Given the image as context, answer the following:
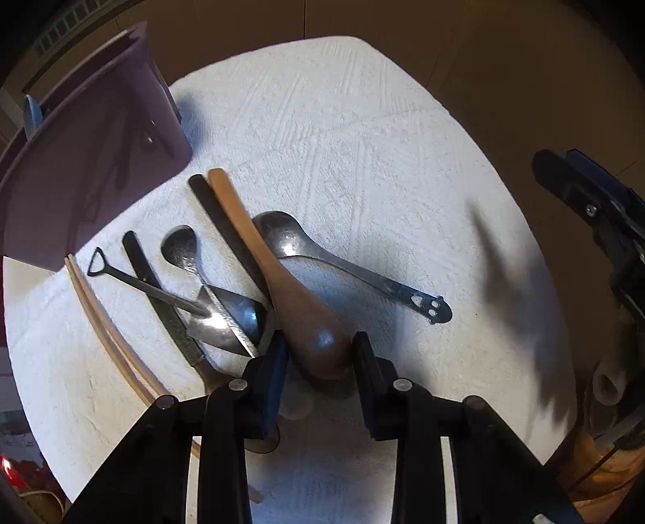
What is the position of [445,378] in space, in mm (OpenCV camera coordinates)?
(72, 61, 123)

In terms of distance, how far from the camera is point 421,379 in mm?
122

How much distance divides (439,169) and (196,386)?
0.675 feet

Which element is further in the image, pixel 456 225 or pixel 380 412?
pixel 456 225

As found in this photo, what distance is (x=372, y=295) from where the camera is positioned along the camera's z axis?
0.425ft

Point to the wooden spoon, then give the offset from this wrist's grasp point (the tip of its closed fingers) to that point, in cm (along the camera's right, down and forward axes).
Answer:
[281,282], offset (-1.8, -3.1, -1.6)

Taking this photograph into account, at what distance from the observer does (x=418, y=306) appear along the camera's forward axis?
12.9cm

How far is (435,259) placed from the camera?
0.446 feet

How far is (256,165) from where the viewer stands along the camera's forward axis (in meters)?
0.141

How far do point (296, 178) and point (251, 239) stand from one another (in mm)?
48

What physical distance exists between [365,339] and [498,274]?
10.9 cm

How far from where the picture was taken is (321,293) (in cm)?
12.8

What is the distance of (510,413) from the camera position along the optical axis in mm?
118

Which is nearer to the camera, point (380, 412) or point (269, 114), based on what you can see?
point (380, 412)

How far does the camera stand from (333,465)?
10.9 centimetres

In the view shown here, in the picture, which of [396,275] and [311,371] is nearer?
[311,371]

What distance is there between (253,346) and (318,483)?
0.302ft

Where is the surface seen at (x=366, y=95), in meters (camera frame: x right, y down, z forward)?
(0.036, -0.143, 0.159)
